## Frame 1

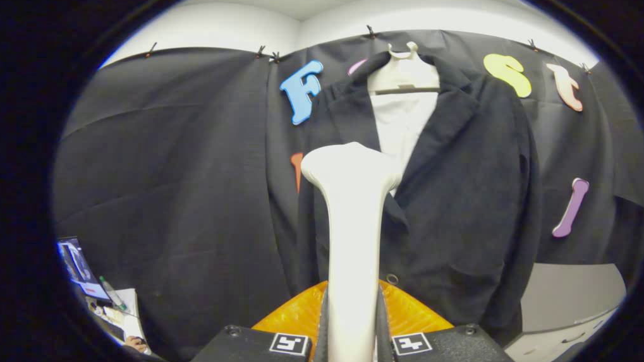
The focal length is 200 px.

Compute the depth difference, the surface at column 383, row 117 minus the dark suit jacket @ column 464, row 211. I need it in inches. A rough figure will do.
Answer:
about 3 inches
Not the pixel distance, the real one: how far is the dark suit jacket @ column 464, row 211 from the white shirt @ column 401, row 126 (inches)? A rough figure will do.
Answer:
about 7 inches
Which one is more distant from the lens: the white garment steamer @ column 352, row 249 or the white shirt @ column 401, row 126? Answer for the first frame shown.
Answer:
the white shirt
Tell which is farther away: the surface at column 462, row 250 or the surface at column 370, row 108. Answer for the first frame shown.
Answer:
the surface at column 370, row 108
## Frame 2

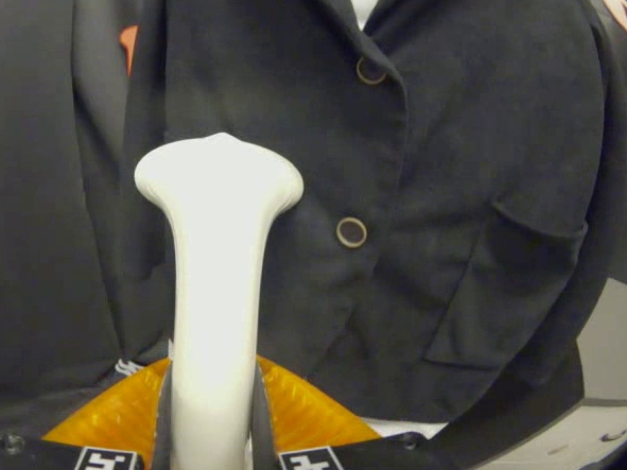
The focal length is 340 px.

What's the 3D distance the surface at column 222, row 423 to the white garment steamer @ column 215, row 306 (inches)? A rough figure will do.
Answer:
about 2 inches
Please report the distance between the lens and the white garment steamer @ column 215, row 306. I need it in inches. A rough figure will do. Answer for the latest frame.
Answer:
about 5 inches
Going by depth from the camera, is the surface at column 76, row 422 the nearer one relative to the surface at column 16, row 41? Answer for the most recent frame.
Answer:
yes
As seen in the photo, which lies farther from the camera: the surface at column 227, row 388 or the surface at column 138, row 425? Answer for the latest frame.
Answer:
the surface at column 227, row 388
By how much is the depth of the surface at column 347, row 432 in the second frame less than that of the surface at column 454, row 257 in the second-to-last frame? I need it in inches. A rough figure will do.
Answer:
6 inches
